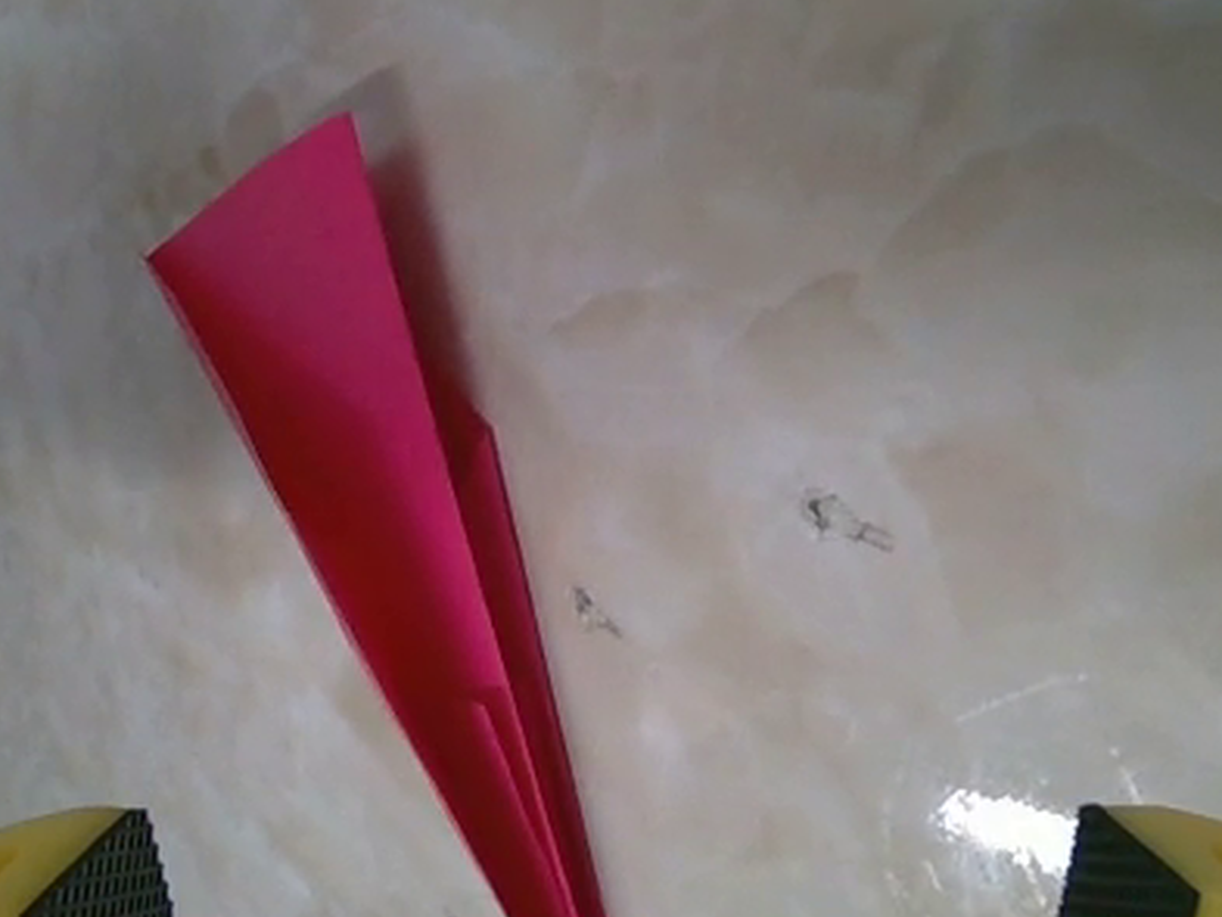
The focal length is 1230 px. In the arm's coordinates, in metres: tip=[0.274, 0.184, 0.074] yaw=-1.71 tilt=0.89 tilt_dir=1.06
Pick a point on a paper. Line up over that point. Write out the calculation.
Paper: pixel (377, 455)
Spot straight below the gripper: (1051, 659)
Error right in the image ≈ -0.122 m
Error up in the image ≈ 0.006 m
Image right, in the arm's axes = (cos(yaw), sin(yaw)) = (cos(-1.71), sin(-1.71)) = (-0.139, -0.990)
Image up, in the arm's axes = (-sin(yaw), cos(yaw)) = (0.990, -0.139)
Move = error right * image right + error up * image up = -0.122 * (-0.139, -0.990) + 0.006 * (0.990, -0.139) = (0.023, 0.120) m
Goal = tip + move = (0.274, 0.184) + (0.023, 0.120) = (0.297, 0.304) m
Length of the move = sqrt(0.023^2 + 0.120^2) = 0.122 m
Lined up before moving (within 0.02 m)? 0.122 >= 0.02, so no
